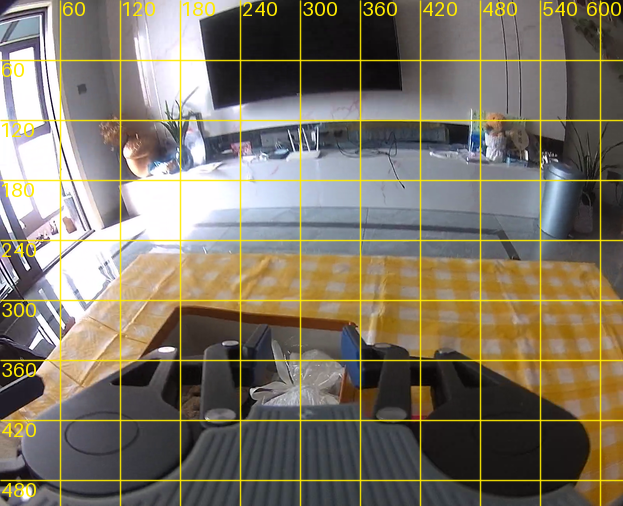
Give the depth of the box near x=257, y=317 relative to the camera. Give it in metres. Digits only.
0.29

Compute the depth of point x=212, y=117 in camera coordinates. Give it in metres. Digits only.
1.84

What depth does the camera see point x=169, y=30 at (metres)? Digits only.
1.47

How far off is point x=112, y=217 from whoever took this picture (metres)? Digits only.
2.26

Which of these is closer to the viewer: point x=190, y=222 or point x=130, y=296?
point x=130, y=296

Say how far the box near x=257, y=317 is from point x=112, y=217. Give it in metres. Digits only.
2.68

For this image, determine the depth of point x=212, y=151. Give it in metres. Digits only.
2.01

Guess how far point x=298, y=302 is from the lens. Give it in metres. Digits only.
0.47

